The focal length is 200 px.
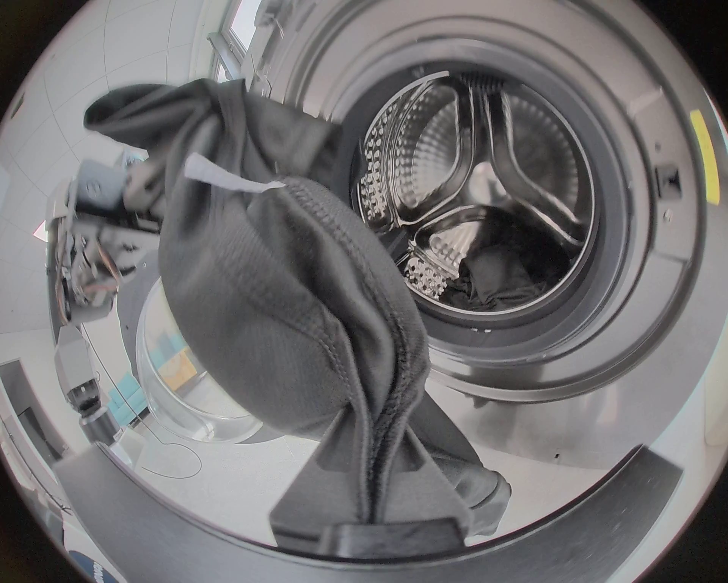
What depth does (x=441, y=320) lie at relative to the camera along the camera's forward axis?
29.6cm

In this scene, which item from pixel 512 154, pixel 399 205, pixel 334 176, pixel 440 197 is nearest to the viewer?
pixel 334 176

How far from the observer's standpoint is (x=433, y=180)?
40.6 cm

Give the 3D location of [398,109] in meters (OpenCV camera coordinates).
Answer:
(0.074, -0.408, 0.343)

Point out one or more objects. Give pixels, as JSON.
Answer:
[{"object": "hem", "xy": [287, 303]}]

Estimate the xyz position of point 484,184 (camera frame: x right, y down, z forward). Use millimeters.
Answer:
(234, -211, 325)

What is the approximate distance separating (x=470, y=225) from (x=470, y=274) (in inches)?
5.71

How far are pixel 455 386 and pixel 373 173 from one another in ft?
1.615

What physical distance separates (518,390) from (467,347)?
9.3cm

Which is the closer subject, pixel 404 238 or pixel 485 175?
pixel 485 175

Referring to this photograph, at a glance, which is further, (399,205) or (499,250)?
(399,205)

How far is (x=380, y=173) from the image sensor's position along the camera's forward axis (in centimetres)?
46.0

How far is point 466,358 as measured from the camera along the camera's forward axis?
0.754 feet

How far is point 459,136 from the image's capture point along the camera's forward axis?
307 mm

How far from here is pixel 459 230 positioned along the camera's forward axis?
1.418ft

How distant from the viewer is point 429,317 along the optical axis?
0.304 m

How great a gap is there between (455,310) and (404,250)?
0.276 metres

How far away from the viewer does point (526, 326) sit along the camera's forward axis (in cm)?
19.1
